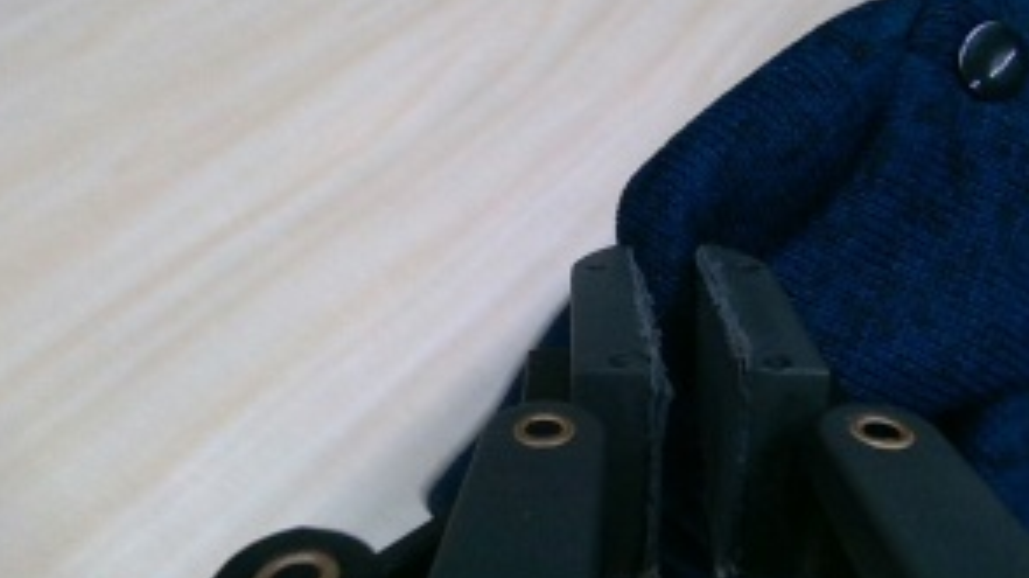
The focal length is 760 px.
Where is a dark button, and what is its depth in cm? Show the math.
Position in the image: (992, 57)
Edge pixels: (992, 22), (992, 96)
Span in the image = 96 − 22 = 74 px
True span ≈ 1.1 cm
Depth = focal length × true span / span in the image = 760 × 1.1 / 74 = 11.3 cm
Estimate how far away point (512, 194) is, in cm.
24.0
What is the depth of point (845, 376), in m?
0.097
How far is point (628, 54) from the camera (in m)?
0.279
